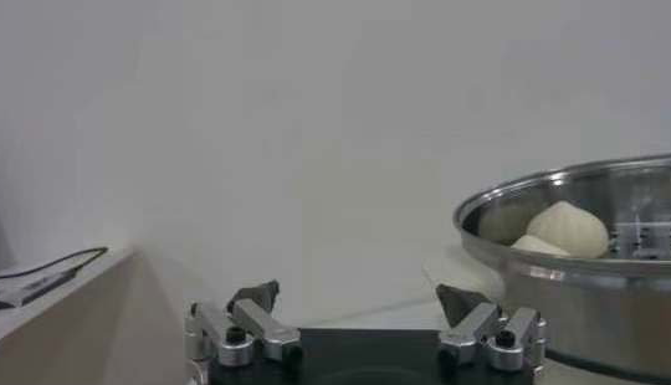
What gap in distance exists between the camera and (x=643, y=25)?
59.8cm

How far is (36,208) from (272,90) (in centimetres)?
43.6

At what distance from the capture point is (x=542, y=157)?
64.1 cm

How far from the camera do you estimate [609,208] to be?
43.8 centimetres

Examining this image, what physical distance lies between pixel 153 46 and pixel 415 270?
21.57 inches

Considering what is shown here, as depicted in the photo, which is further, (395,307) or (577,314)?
(395,307)

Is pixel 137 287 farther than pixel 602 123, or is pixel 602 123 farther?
pixel 137 287

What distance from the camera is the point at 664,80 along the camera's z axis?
611 mm

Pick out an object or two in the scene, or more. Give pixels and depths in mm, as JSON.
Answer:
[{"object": "steamer", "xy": [615, 319], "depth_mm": 230}]

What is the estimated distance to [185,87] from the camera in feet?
2.094

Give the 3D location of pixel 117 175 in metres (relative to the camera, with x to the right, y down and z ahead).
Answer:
(-0.352, -0.027, 0.664)

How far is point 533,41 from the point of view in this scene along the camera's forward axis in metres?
0.611

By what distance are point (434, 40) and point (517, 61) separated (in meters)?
0.132

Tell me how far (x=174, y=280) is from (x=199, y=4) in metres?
0.445

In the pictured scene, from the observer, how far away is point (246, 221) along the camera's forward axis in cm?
67.6

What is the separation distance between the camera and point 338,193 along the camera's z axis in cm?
66.5

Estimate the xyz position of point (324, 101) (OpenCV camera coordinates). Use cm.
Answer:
(-1.6, -14.2, 63.8)

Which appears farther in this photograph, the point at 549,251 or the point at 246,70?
the point at 246,70
